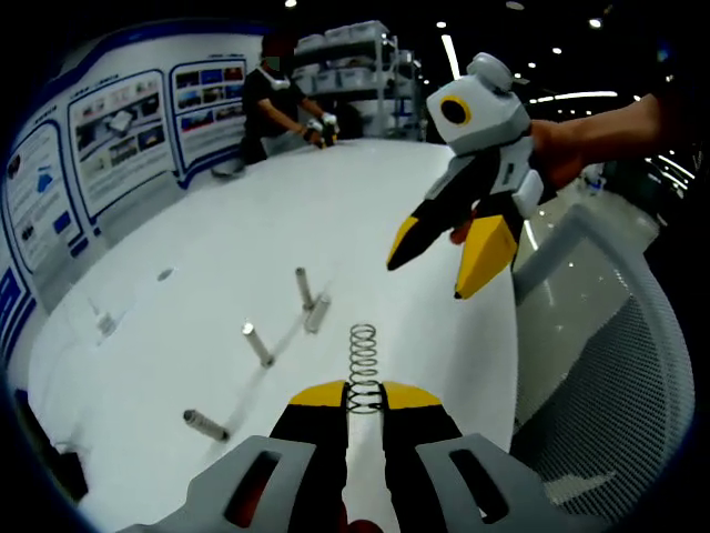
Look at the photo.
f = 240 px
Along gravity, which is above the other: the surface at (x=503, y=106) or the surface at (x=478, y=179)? the surface at (x=503, y=106)
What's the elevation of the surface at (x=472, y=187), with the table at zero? roughly 0.153 m
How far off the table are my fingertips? roughly 0.093 m
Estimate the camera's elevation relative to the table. roughly 0.211 m
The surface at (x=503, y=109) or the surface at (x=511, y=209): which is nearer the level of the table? the surface at (x=511, y=209)
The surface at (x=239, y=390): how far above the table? roughly 0.000 m
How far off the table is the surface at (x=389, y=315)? roughly 0.000 m
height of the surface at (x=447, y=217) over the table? roughly 0.126 m
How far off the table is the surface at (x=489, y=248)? roughly 0.148 m
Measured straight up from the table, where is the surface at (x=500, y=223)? roughly 0.160 m
